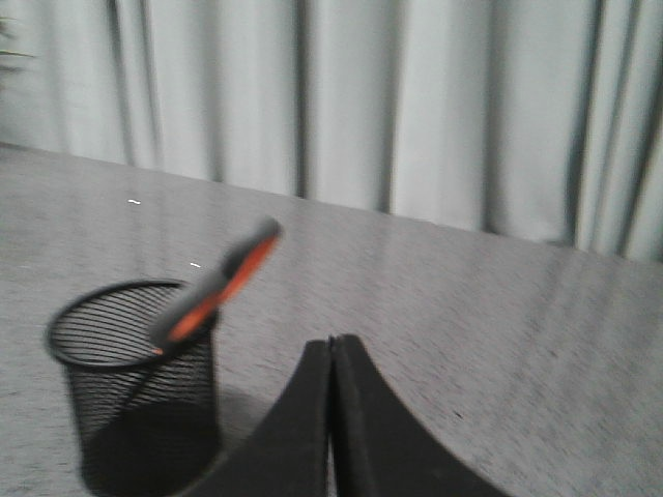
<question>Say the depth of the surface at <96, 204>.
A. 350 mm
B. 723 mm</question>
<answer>B. 723 mm</answer>
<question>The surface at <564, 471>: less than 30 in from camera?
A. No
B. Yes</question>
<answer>B. Yes</answer>
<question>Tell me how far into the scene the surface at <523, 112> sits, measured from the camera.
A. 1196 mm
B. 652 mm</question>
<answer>B. 652 mm</answer>
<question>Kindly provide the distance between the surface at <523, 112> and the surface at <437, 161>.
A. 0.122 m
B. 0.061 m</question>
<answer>A. 0.122 m</answer>
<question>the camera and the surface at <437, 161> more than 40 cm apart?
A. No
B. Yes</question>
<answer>B. Yes</answer>
